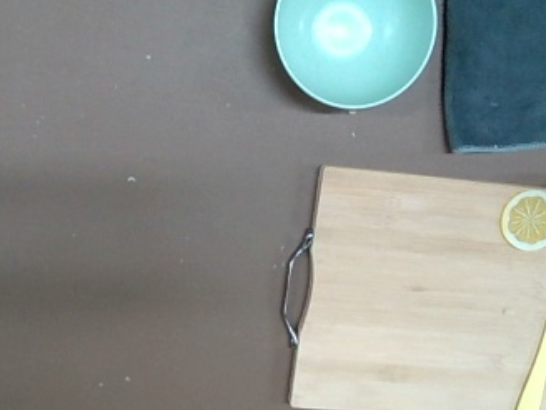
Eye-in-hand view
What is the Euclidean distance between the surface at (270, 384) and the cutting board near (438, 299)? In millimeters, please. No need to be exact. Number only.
182
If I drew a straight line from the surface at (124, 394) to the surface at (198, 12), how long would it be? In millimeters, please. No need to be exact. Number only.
361
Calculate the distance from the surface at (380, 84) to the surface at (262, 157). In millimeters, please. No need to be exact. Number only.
121
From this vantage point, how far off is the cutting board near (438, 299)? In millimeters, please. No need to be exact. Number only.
626
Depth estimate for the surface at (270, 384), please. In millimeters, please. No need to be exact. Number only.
625
